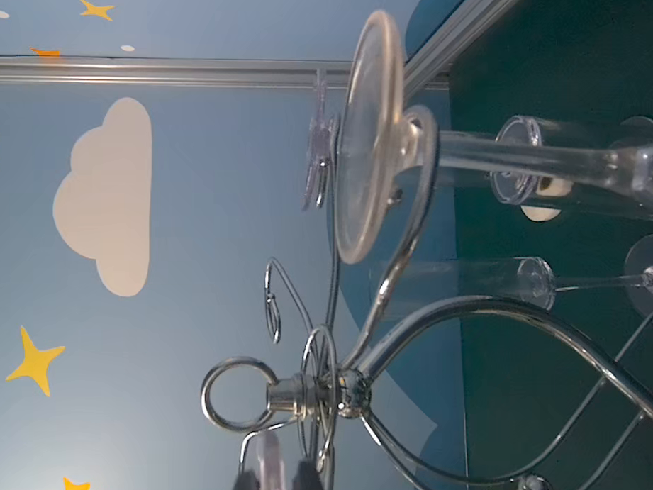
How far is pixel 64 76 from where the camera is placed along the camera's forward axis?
73.1cm

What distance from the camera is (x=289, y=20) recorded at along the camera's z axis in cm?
65.8

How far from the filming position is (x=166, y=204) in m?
0.781

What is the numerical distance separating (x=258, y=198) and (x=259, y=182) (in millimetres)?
27

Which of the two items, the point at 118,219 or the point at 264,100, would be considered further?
the point at 264,100

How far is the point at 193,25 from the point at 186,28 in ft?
0.040

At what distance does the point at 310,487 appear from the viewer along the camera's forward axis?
87mm

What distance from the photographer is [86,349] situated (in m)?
0.750

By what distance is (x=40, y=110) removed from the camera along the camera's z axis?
741 mm

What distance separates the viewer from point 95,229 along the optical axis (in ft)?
2.481

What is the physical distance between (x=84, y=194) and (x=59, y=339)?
22.7 centimetres

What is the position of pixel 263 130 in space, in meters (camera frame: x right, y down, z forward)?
(-0.113, -0.190, 0.816)

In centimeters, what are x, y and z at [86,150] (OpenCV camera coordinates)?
(-40.9, -15.1, 75.6)

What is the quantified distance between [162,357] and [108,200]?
0.865 ft

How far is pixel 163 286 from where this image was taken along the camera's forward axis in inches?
30.58

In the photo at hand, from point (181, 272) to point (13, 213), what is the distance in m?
0.295

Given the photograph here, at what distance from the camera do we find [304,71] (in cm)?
80.9

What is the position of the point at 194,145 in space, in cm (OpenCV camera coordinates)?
(-22.9, -16.4, 79.2)

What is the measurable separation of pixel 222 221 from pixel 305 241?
0.145 meters
